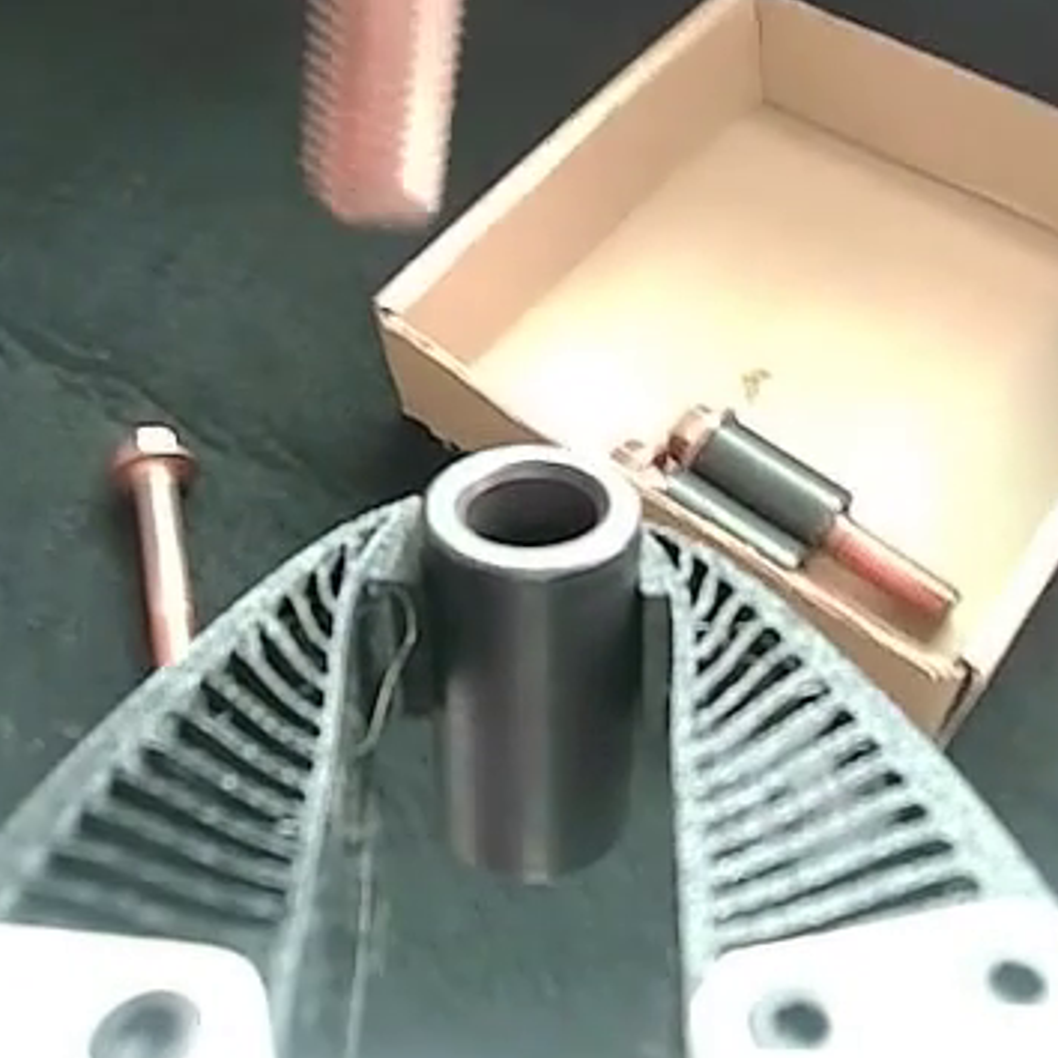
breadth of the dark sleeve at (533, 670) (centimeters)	2
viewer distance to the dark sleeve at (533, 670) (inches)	5
